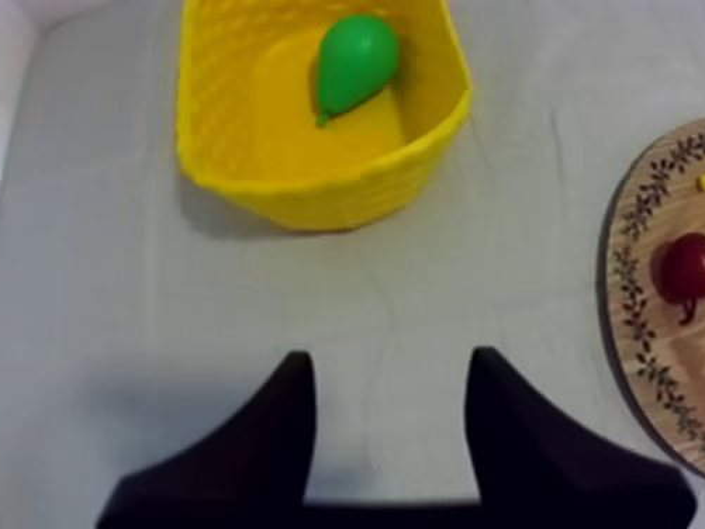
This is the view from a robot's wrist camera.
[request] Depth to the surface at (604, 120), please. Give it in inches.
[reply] 16.7 inches
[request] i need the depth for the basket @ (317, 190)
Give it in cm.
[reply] 31.5 centimeters
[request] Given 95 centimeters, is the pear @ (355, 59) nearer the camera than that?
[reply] yep
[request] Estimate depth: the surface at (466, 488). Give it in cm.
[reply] 35.6 centimeters
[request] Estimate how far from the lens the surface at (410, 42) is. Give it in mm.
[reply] 416 millimeters
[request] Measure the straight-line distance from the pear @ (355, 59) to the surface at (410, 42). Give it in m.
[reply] 0.054 meters
